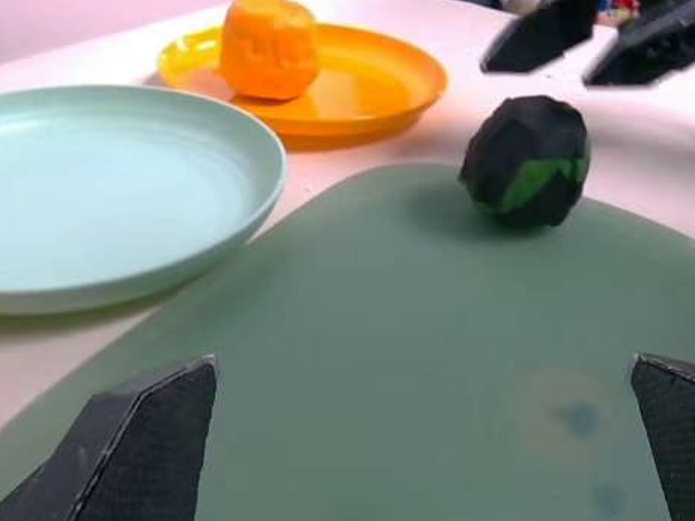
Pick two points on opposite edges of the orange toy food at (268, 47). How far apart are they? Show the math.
Actual span: about 5.8 cm
Edges: (221, 47), (316, 47)
Span in pixels = 316 - 221 = 95 px
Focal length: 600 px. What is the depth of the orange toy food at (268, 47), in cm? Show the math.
Distance from the camera = focal length * actual span / span in pixels = 600 * 5.8 / 95 = 36.6 cm
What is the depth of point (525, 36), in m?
0.31
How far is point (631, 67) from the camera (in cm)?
29.6
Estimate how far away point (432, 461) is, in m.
0.18
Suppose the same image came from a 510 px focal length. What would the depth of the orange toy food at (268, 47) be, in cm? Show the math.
Distance from the camera = focal length * actual span / span in pixels = 510 * 5.8 / 95 = 31.1 cm
